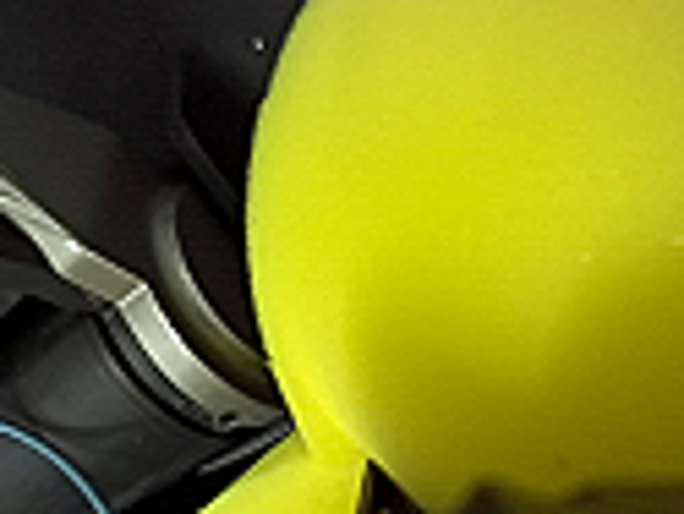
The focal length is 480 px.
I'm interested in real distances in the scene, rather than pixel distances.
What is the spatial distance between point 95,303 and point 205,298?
1.51 inches

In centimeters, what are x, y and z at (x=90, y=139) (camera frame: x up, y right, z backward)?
(4.8, -10.3, -19.4)

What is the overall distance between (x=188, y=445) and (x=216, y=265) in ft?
0.253

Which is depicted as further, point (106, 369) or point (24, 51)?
point (24, 51)

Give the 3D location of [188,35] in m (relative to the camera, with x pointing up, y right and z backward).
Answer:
(0.120, -0.083, -0.257)

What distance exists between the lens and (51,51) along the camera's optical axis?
0.969ft

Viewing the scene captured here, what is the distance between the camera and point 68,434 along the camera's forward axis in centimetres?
19.7

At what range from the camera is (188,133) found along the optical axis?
0.214 m

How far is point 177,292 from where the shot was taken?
177 millimetres

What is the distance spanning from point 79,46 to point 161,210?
6.50 inches

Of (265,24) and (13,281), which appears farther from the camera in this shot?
(265,24)

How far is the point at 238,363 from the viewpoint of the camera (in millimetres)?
183

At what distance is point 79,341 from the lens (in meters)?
0.187

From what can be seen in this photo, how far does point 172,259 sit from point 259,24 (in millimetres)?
136

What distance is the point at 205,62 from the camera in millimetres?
252

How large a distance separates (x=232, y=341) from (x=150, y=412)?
45mm

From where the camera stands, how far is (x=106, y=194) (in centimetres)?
18.1

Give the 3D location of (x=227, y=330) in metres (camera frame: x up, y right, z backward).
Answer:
(-0.028, -0.044, -0.181)

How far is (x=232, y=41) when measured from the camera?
249 millimetres

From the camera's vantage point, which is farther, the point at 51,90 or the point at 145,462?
the point at 51,90

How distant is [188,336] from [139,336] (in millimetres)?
18
